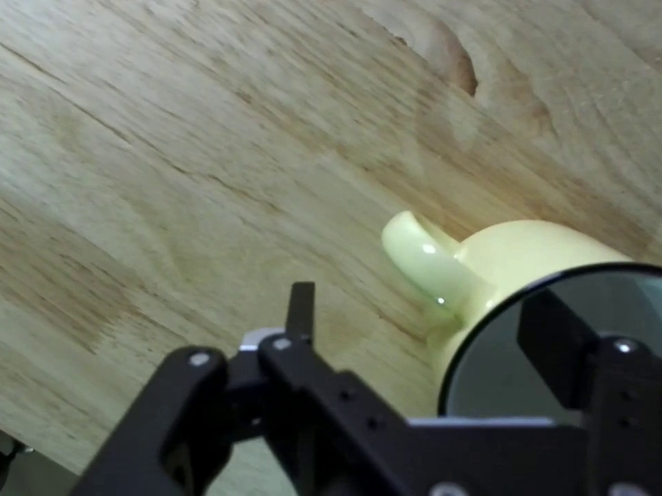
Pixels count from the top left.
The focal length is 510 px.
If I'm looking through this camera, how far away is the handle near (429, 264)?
Approximately 159 millimeters.
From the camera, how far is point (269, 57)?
Approximately 210 millimeters.
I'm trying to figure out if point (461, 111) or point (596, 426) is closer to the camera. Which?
It looks like point (596, 426) is nearer.
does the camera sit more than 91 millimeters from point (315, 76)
Yes.
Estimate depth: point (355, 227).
228 millimeters, roughly.
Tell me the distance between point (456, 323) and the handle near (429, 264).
The distance is about 21 millimeters.
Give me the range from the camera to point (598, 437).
About 83 millimeters from the camera.
